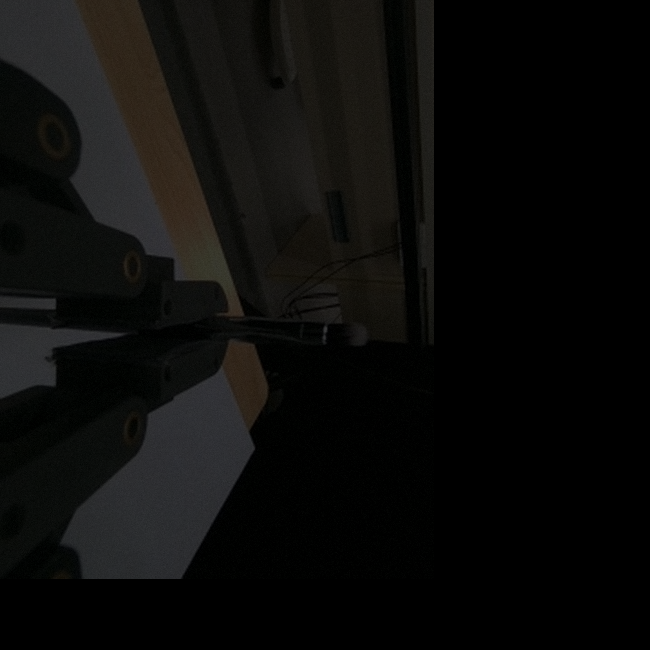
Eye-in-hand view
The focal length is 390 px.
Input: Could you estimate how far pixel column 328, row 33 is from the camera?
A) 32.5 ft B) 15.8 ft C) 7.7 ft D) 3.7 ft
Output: D
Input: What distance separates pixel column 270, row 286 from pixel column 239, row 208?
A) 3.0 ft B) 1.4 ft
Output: B
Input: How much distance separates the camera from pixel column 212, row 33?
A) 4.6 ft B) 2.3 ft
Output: A
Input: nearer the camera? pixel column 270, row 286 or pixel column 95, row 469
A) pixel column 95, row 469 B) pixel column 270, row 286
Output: A
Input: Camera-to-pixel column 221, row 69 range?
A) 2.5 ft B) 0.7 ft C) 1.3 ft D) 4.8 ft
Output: D
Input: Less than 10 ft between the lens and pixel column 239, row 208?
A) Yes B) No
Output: A
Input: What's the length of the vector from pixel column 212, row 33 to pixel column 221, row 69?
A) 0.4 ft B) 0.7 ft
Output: A
